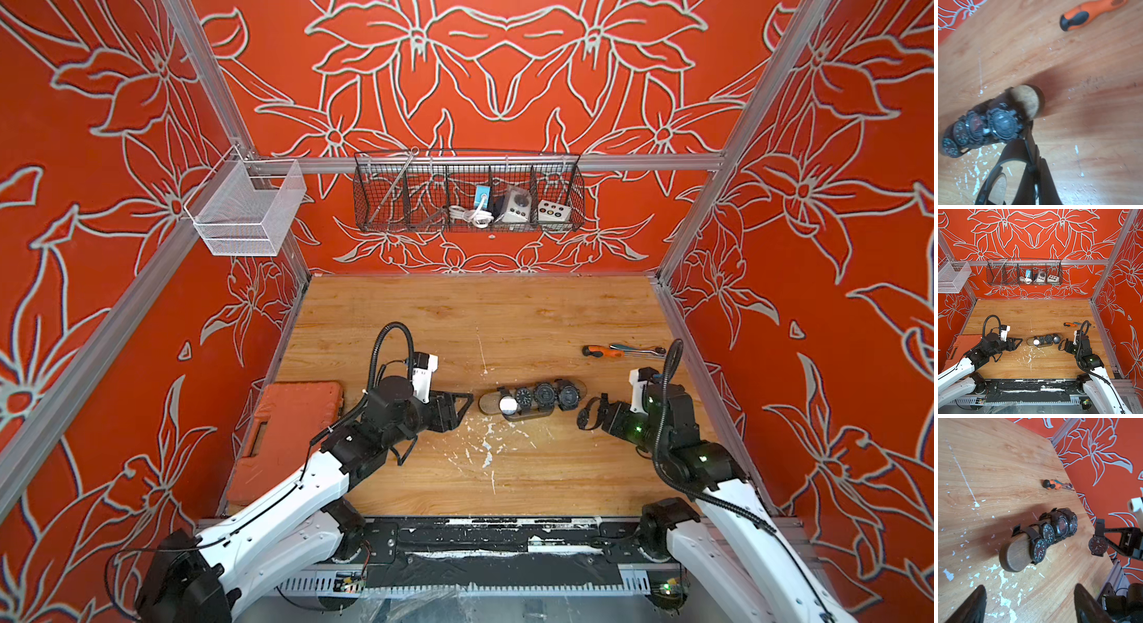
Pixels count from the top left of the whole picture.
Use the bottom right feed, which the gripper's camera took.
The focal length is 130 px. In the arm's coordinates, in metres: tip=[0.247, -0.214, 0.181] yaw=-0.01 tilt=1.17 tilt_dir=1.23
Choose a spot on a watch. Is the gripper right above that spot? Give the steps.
Watch: at (1098, 545)
Going straight down, the gripper lands at: (966, 601)
Offset right in the picture ~ 0.259 m
Offset up in the picture ~ 0.114 m
Picture right, in the arm's axes = (cos(yaw), sin(yaw)) = (cos(-0.01), sin(-0.01)) = (1.000, -0.010)
Picture up, in the arm's axes = (-sin(yaw), cos(yaw)) = (0.010, 1.000)
Move = offset right * picture right + offset up * picture up = 0.259 * (1.000, -0.010) + 0.114 * (0.010, 1.000) = (0.260, 0.111) m
Goal = tip + move = (0.247, -0.214) + (0.260, 0.111) = (0.507, -0.103) m
Distance to move = sqrt(0.260**2 + 0.111**2) = 0.283 m
Lined up (within 0.02 m)? 0.283 >= 0.02, so no
